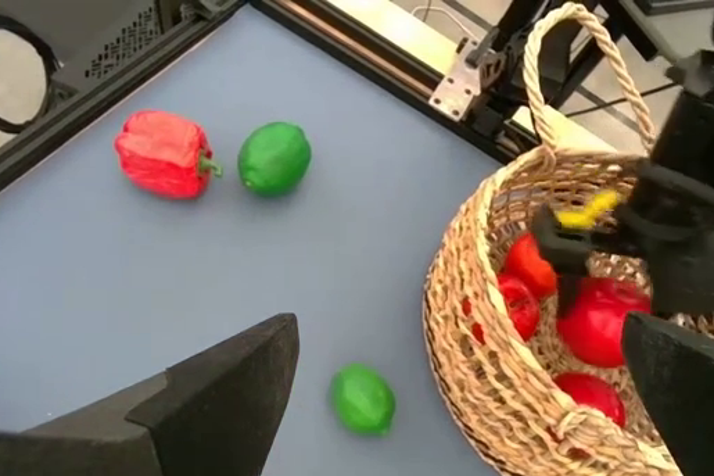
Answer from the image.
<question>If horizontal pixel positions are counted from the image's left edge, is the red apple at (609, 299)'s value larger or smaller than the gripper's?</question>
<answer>larger</answer>
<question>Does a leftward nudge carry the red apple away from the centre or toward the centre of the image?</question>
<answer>toward the centre</answer>
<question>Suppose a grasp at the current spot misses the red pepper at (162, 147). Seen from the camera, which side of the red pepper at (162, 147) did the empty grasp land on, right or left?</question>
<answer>right</answer>
